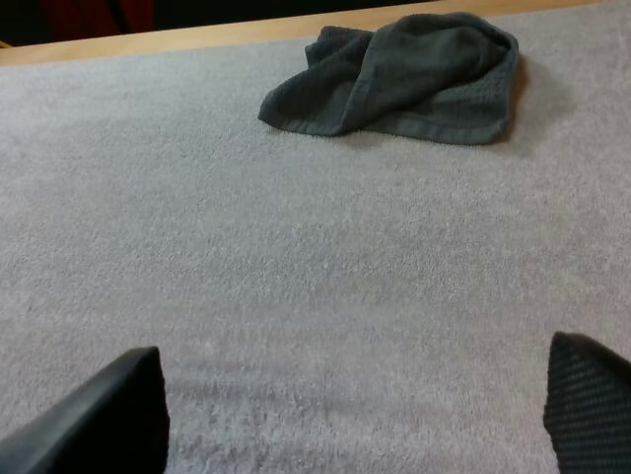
What would a ruler say the dark grey-green towel is, lengthwise? Reply in plain English.
=> Judging from the image, the dark grey-green towel is about 7.5 in long.
The dark grey-green towel — depth? Reply in plain English.
=> The scene depth at the dark grey-green towel is 21.9 in.
